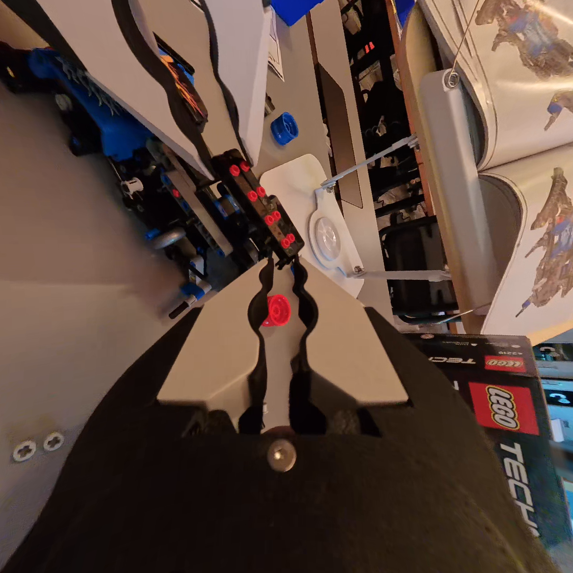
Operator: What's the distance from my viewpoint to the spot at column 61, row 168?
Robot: It's 14.4 cm away.
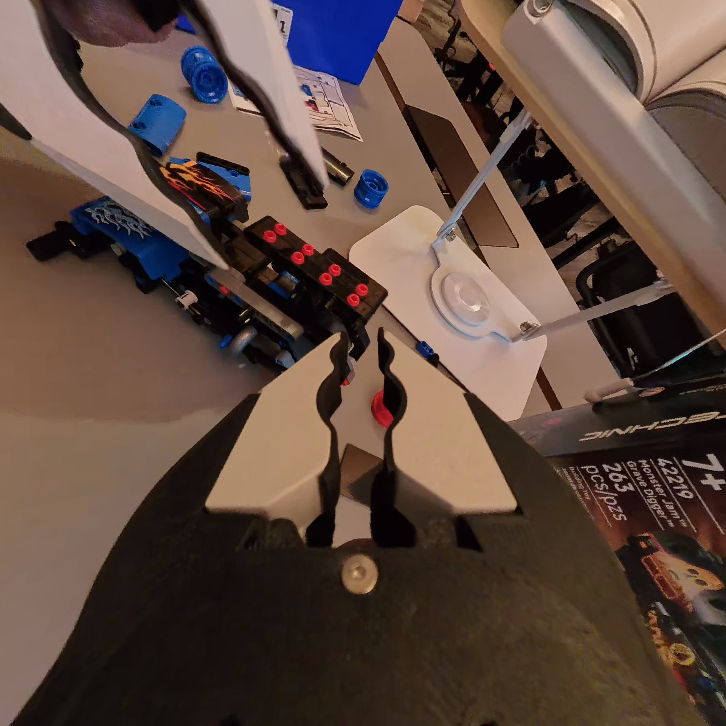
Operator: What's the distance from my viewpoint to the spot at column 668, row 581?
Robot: It's 13.1 cm away.
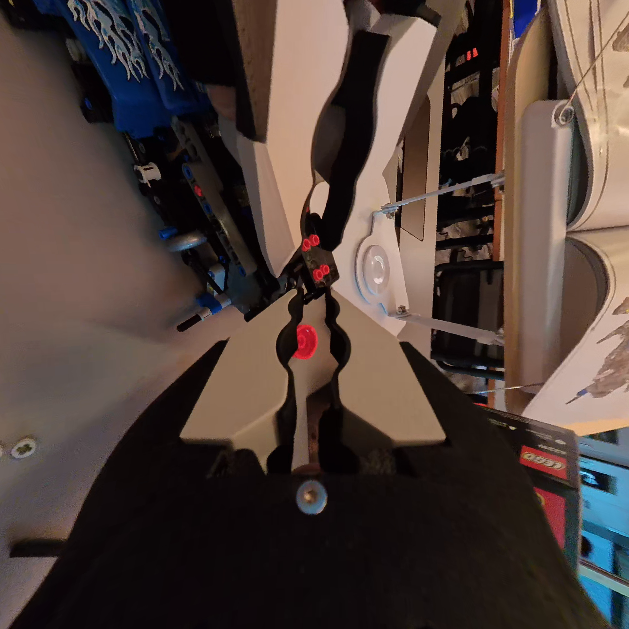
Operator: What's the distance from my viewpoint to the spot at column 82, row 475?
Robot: It's 13.7 cm away.
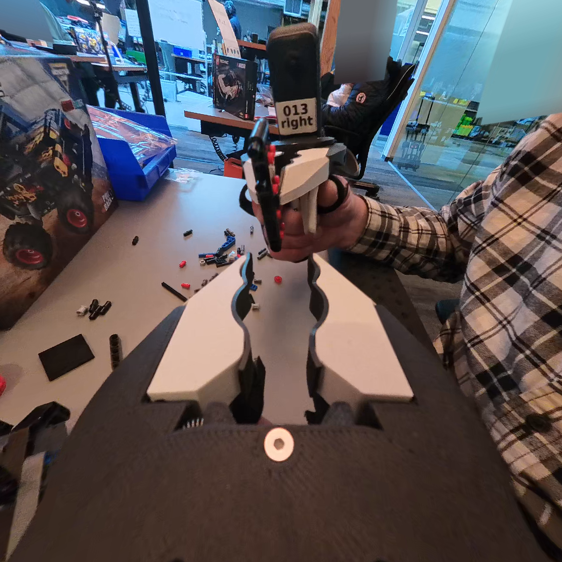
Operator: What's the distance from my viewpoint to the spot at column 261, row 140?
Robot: It's 10.1 cm away.
